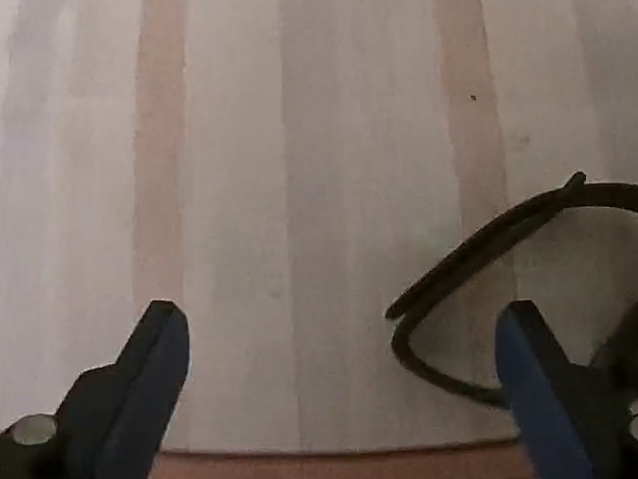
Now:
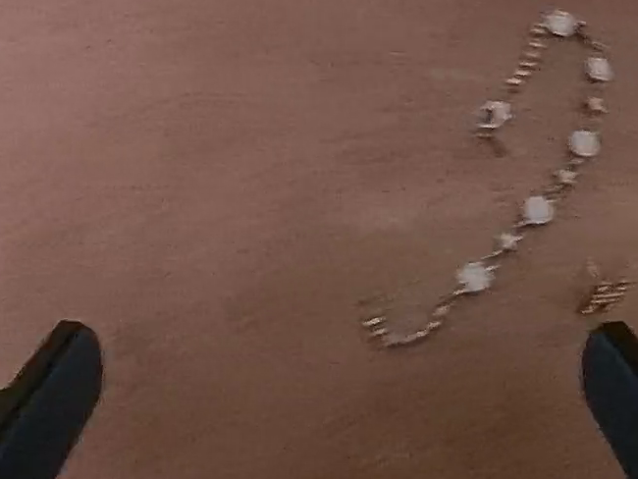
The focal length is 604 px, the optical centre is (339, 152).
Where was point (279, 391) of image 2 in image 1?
out of view
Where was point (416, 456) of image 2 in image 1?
out of view
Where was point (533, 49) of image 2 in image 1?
out of view
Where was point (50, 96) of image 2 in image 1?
out of view
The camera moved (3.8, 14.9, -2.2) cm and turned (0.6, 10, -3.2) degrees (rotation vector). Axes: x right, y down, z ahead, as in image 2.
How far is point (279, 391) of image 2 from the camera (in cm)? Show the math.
Same point in image 1: out of view, so can't triangulate
Estimated depth ≈ 12.5 cm
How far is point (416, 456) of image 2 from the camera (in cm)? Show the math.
Same point in image 1: out of view, so can't triangulate
Estimated depth ≈ 12.5 cm
